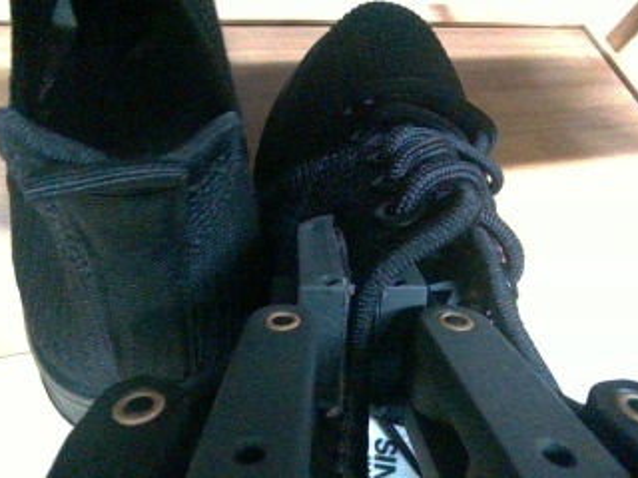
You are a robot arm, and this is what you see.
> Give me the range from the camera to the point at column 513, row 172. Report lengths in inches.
It's about 10.5 in away.
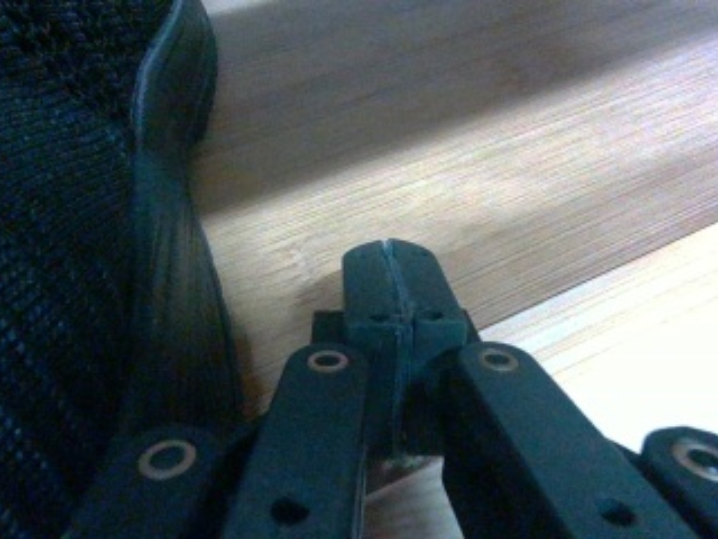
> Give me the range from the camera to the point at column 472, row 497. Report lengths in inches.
It's about 2.6 in away.
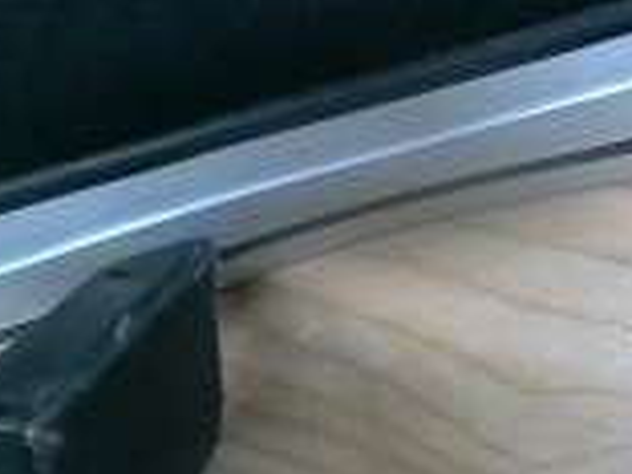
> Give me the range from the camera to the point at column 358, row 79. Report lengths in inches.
It's about 3.3 in away.
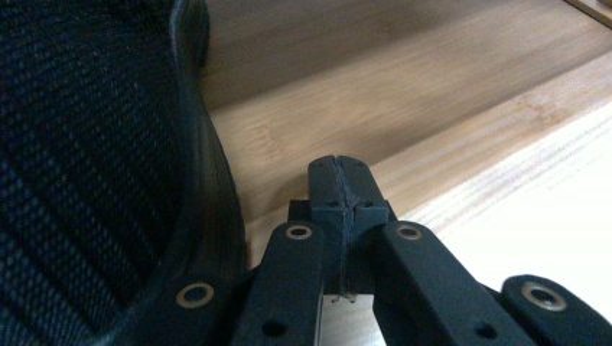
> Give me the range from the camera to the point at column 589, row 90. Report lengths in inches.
It's about 6.0 in away.
